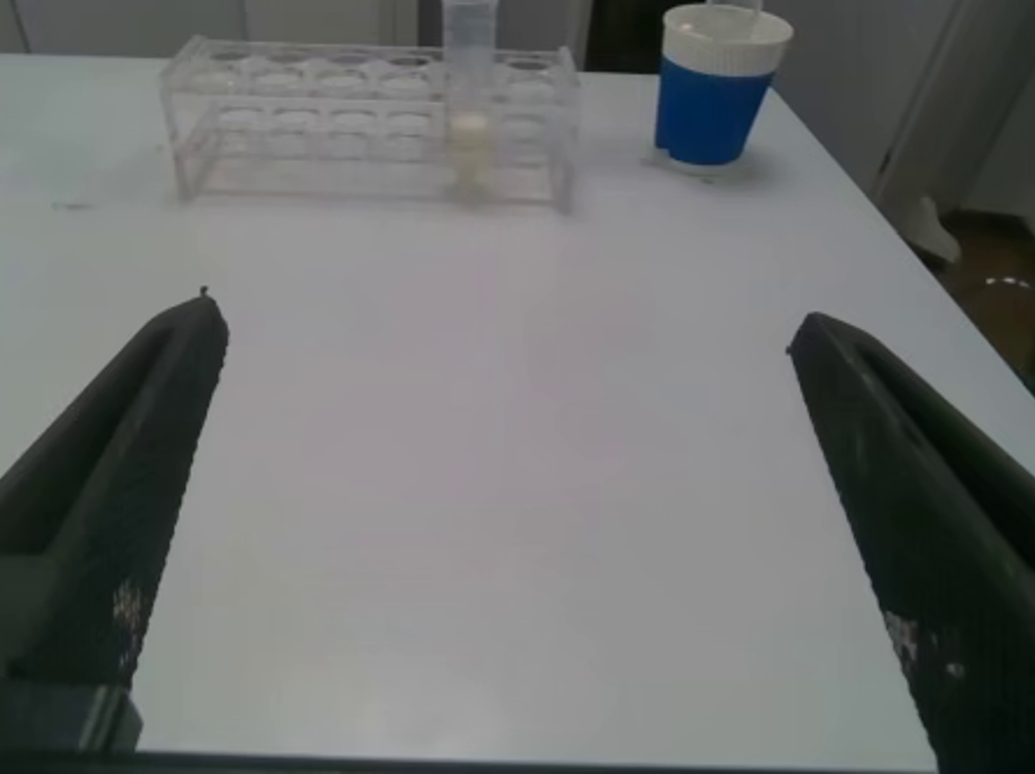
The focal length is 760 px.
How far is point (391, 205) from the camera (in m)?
0.456
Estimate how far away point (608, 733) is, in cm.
22.3
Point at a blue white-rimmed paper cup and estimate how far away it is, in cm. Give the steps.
Location: (717, 73)
Edge pixels: (661, 85), (763, 93)
Span in pixels = √((763 - 661)² + (93 - 85)²) = 102 px
Physical span ≈ 6.2 cm
Distance from the camera = focal length · physical span / span in pixels = 760 · 6.2 / 102 = 46.2 cm
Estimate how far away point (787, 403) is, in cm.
33.4
